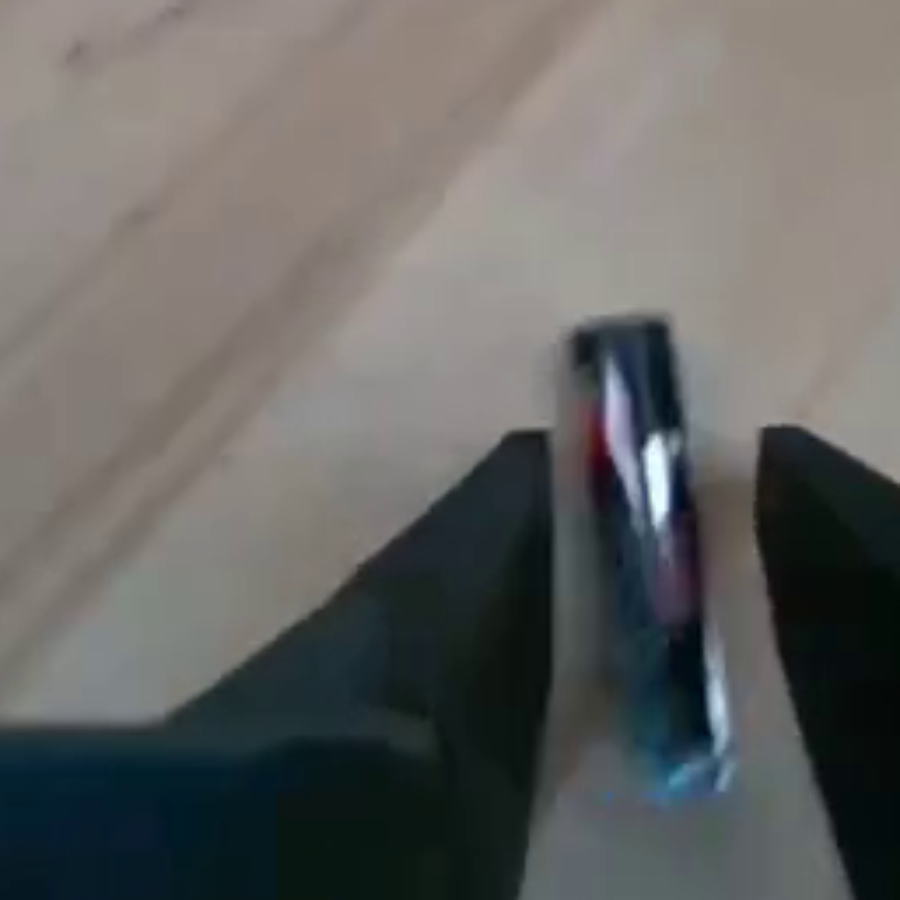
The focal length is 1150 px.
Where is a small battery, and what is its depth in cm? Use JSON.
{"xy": [646, 551], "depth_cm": 9.6}
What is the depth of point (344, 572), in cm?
9.3
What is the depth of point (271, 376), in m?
0.095
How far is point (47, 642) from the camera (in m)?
0.086
